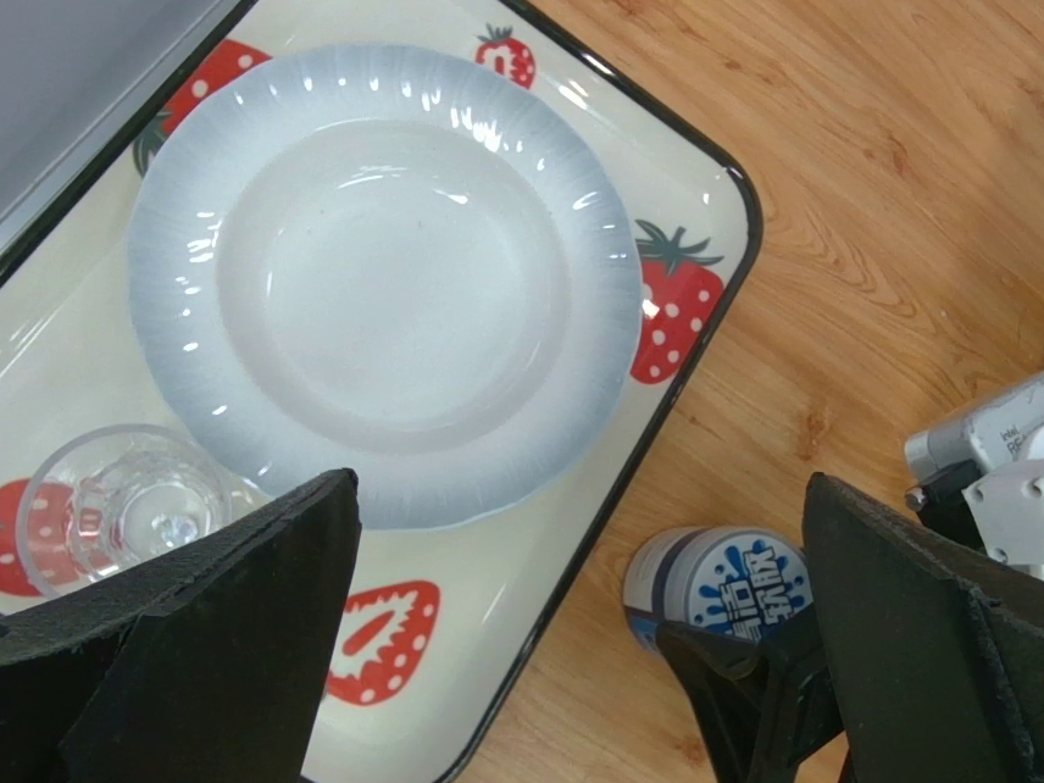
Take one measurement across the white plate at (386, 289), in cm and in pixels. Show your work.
Real size ≈ 20.7 cm
Edge pixels: (138, 201), (630, 364)
Size in the image = √((630 - 138)² + (364 - 201)²) = 518 px
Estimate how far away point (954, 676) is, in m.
0.088
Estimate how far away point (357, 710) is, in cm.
33.3
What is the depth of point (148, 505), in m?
0.315
